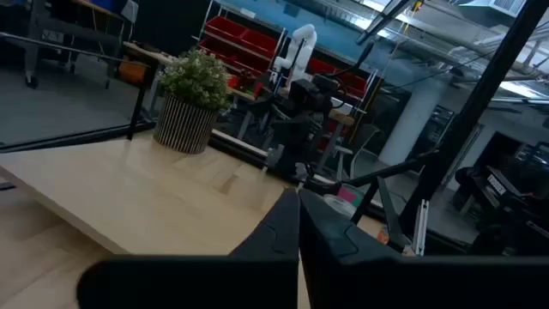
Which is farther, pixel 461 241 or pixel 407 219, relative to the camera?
pixel 461 241

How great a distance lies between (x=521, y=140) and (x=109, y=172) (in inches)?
227.81

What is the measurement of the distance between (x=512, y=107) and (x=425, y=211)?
16.747ft

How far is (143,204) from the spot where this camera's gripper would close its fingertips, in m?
0.289

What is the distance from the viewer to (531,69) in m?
3.702

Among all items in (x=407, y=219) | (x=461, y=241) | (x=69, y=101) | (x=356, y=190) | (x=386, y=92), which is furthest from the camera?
(x=386, y=92)

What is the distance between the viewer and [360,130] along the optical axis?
12.323ft

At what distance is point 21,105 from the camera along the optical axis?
2.468 meters

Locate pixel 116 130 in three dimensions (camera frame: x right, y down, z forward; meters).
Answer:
(-0.338, -0.056, 0.583)

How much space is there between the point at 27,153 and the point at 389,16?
4498 millimetres

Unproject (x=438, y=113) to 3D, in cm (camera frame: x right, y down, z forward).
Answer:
(272.3, -73.3, 462.8)

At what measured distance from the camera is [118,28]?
364.0cm

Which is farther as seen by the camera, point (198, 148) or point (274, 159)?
point (274, 159)

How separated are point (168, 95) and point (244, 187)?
26.7cm

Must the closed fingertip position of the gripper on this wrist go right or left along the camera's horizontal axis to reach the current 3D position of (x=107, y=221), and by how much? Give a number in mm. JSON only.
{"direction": "left", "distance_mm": 186}

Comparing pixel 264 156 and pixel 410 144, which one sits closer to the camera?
pixel 264 156

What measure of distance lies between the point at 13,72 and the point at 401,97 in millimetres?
5250

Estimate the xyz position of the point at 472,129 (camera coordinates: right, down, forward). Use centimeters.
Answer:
(48.6, -7.0, 68.3)

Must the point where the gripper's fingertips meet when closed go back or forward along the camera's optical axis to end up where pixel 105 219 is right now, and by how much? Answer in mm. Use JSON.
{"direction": "forward", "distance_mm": 179}

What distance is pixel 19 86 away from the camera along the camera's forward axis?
2827 mm

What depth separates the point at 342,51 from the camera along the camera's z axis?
445.0 centimetres

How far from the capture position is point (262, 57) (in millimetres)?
3905

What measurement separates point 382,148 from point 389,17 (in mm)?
2068

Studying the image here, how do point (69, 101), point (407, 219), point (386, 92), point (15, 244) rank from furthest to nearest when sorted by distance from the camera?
1. point (386, 92)
2. point (69, 101)
3. point (407, 219)
4. point (15, 244)

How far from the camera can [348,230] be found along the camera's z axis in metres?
0.071

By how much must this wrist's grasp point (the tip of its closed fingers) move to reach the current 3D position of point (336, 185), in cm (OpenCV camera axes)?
(15.8, 6.0, 66.9)

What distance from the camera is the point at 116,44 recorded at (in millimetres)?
3685
